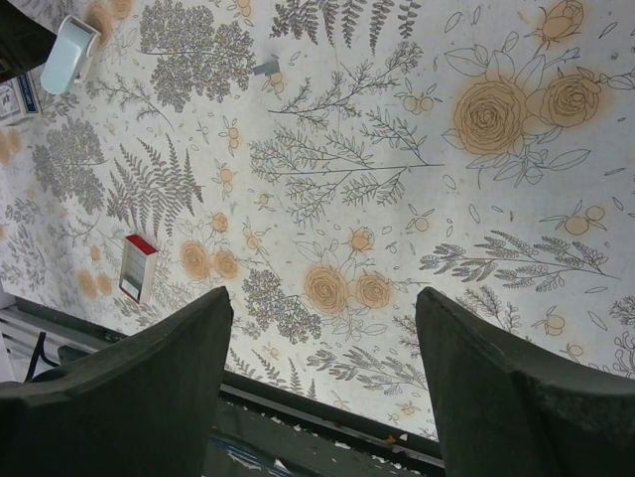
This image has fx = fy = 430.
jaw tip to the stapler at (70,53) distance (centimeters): 39.9
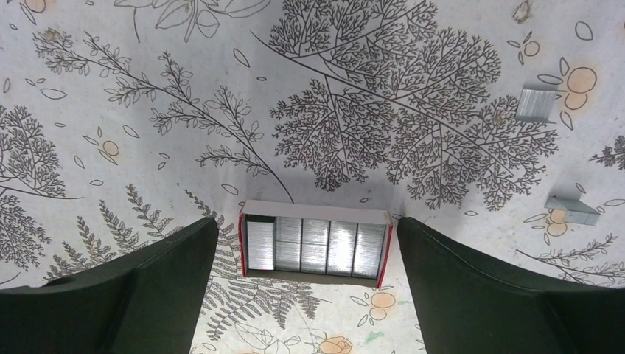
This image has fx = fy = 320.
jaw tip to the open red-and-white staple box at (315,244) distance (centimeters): 1.3
